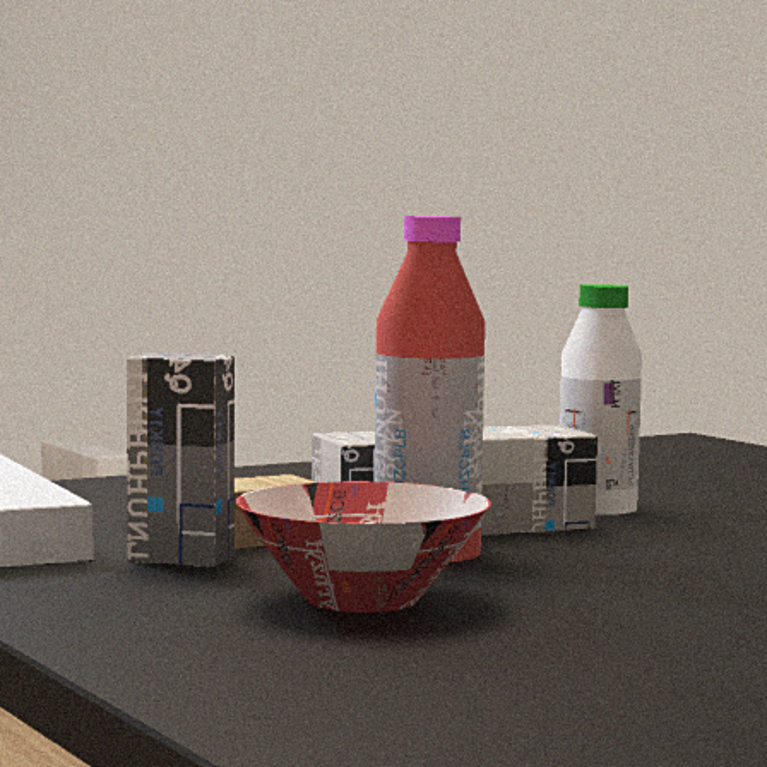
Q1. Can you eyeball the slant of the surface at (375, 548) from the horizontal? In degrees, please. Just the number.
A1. 56

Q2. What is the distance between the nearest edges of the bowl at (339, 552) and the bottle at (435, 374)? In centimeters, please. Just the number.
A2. 4

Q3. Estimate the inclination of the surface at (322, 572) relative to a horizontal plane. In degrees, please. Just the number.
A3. 53

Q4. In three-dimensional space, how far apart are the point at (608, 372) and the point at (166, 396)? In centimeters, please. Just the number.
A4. 30

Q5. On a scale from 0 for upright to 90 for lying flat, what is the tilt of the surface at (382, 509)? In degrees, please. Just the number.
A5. 34

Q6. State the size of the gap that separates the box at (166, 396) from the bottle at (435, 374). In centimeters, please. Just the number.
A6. 8

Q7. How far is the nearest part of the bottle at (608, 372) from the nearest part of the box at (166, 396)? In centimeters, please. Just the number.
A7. 25

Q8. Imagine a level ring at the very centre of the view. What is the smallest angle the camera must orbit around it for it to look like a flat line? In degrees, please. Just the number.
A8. 6

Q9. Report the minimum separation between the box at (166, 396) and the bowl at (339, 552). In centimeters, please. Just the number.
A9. 4

